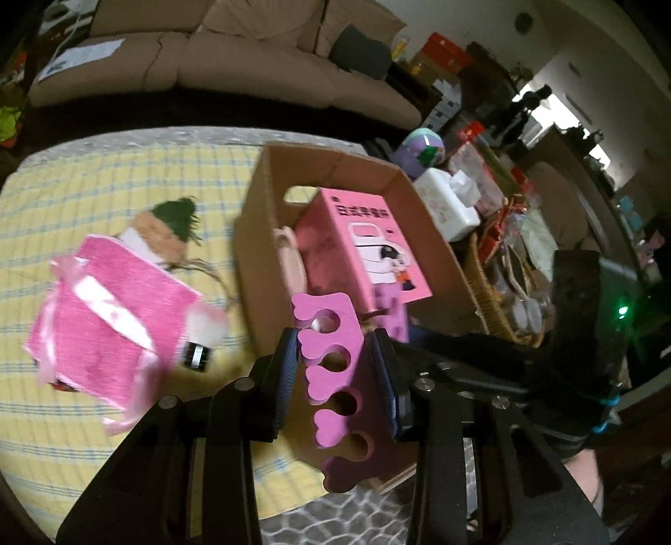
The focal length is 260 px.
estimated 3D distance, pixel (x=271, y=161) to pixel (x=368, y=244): 130 mm
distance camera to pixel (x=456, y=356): 158 mm
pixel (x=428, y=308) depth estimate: 295 mm
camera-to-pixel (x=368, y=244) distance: 272 mm
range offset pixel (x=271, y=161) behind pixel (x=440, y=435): 176 mm
